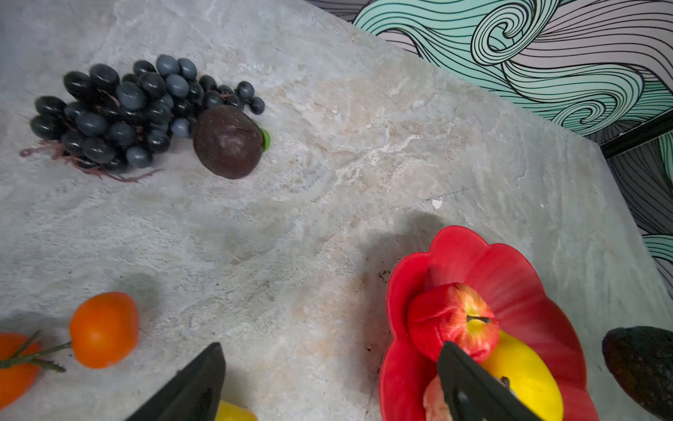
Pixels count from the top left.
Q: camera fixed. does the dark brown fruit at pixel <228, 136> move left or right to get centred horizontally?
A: right
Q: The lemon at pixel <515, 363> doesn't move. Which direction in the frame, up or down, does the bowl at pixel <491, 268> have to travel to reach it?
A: down
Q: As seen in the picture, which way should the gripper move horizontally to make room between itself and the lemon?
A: left
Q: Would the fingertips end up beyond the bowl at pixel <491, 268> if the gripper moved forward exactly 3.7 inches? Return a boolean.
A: false
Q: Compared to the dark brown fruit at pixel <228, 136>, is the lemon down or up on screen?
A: down
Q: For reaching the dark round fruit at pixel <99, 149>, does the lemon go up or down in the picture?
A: up
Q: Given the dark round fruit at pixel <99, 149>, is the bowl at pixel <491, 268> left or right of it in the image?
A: right
